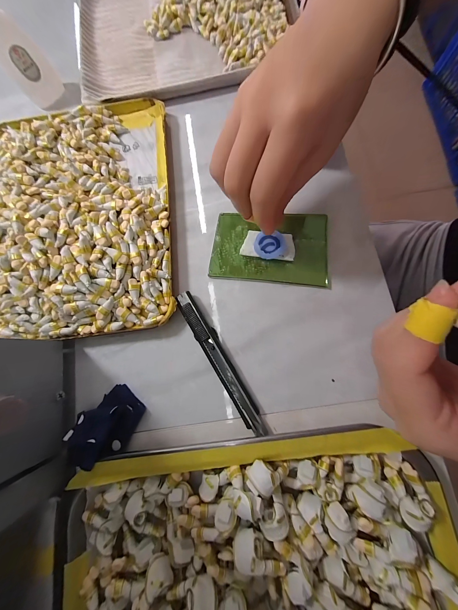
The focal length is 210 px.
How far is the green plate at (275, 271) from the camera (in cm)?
19.7
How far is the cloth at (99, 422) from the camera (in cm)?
16.9
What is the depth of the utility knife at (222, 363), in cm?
18.2
